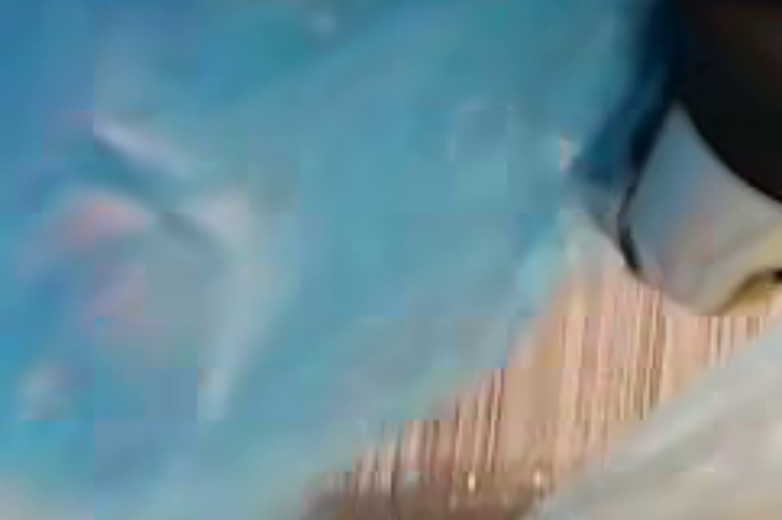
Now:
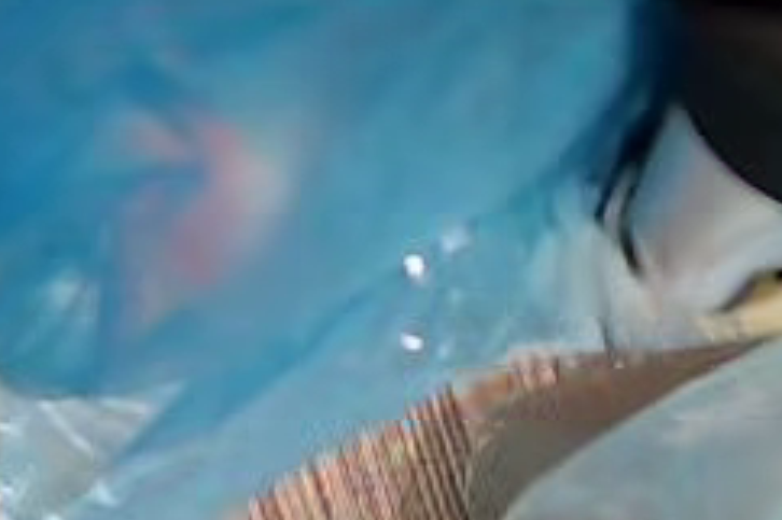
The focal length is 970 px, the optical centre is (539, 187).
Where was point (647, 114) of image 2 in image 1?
on the gripper
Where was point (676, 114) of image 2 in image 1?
on the gripper
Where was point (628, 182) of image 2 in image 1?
on the gripper
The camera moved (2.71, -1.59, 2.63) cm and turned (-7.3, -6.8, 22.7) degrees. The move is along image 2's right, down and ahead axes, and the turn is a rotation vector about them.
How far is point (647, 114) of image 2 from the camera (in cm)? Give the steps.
Same point in image 1: it moves with the camera, so can't triangulate
Depth ≈ 8.0 cm
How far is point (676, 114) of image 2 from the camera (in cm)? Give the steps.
Same point in image 1: it moves with the camera, so can't triangulate
Depth ≈ 7.6 cm
